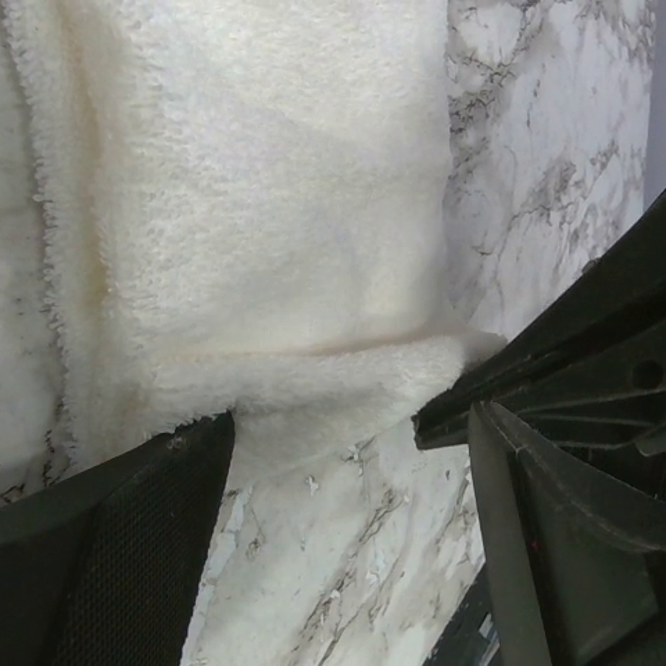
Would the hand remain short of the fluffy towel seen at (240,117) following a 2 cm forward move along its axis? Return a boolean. true
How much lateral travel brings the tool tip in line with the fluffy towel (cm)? left 2.2 cm
